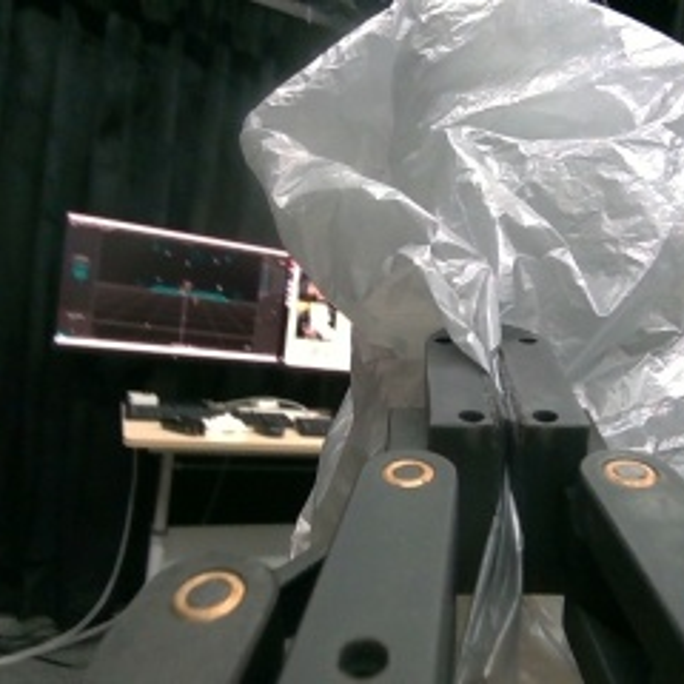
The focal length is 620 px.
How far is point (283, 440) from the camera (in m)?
1.530
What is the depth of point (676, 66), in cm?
18.3
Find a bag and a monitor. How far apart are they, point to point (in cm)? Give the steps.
Bag: at (611, 257), depth ≈ 15.1 cm
Monitor: at (178, 292), depth ≈ 172.2 cm
Difference in the image plane ≈ 73.2 cm
Depth difference = 172.2 − 15.1 = 157.1 cm
Straight-line distance = √(difference in the image plane² + depth difference²) = √(73.2² + 157.1²) = 173.3 cm
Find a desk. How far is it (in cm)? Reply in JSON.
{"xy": [192, 440], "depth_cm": 140.3}
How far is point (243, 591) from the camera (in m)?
0.056
